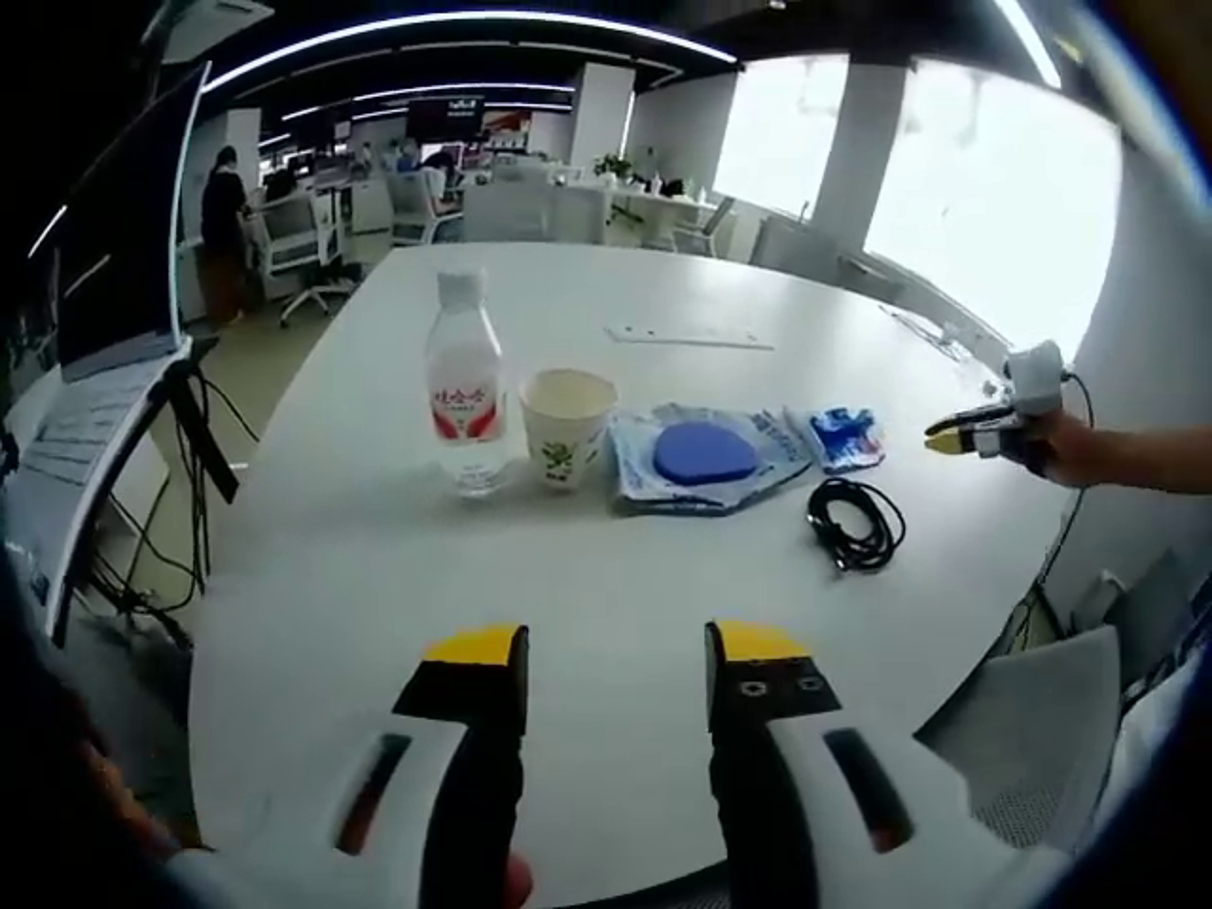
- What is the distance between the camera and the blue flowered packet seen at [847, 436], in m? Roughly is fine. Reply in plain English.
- The blue flowered packet seen at [847, 436] has a depth from the camera of 0.43 metres.
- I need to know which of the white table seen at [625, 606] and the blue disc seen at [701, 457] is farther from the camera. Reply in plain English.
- Of the two, the white table seen at [625, 606] and the blue disc seen at [701, 457], the farther is the blue disc.
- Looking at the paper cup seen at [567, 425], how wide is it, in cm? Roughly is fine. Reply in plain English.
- The width of the paper cup seen at [567, 425] is 6 centimetres.
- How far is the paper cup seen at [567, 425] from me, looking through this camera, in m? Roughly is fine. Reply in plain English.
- In this image, the depth of the paper cup seen at [567, 425] is roughly 0.28 metres.
